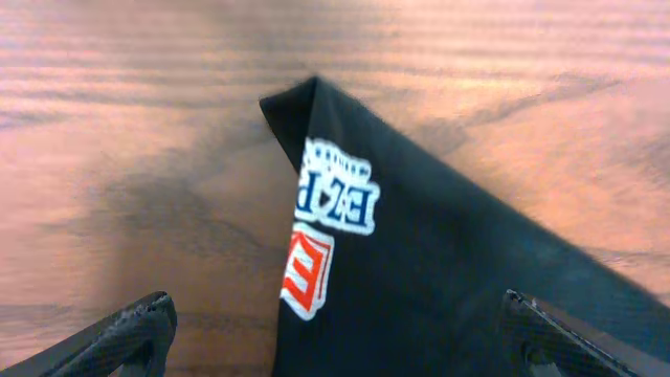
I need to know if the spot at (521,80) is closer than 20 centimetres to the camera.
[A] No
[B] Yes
B
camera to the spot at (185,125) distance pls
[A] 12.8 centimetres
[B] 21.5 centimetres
A
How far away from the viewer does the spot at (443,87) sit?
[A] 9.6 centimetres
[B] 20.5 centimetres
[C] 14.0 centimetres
C
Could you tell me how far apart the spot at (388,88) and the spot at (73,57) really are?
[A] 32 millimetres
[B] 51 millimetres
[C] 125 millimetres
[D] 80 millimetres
C
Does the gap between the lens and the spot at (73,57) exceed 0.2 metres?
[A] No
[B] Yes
A
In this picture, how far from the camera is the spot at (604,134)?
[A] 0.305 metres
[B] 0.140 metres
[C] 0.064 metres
B
